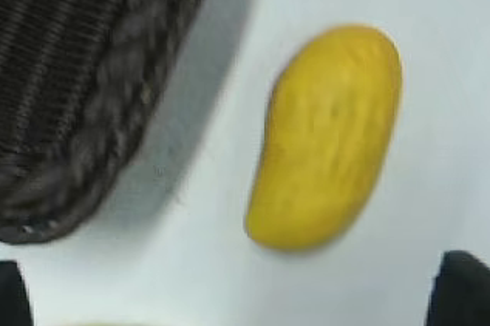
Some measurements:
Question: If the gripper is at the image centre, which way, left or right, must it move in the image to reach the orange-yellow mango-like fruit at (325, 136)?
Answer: right

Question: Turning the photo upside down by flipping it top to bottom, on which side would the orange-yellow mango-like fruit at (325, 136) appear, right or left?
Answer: right

